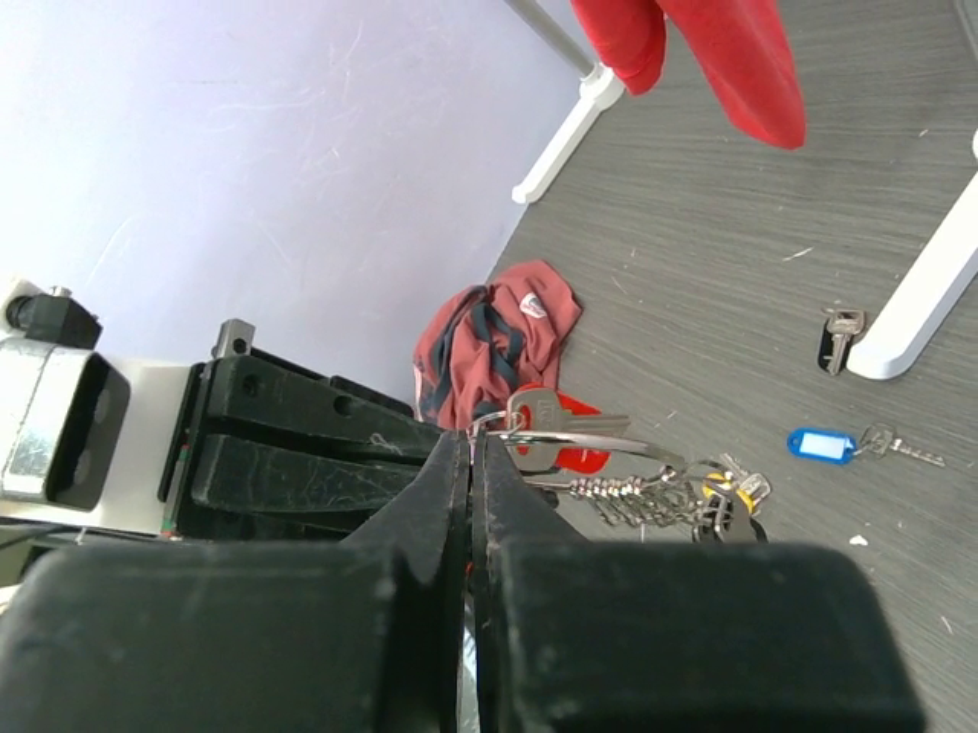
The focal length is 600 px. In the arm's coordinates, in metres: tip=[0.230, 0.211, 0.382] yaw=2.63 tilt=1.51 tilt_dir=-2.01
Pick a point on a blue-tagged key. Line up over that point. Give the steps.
Blue-tagged key: at (830, 446)
Where the gripper would land: (921, 641)
Error right in the picture ≈ -0.008 m
Error up in the picture ≈ 0.130 m
Picture right, in the arm's axes = (cos(yaw), sin(yaw)) = (cos(2.63), sin(2.63)) = (-0.872, 0.490)
Picture up, in the arm's axes = (-sin(yaw), cos(yaw)) = (-0.490, -0.872)
Move = error right × picture right + error up × picture up = -0.008 × (-0.872, 0.490) + 0.130 × (-0.490, -0.872) = (-0.057, -0.117) m
Goal = tip + move = (0.230, 0.211) + (-0.057, -0.117) = (0.173, 0.094) m
Distance to move = √((-0.057)² + (-0.117)²) = 0.130 m
Already lined up (within 0.02 m)? 0.130 ≥ 0.02, so no
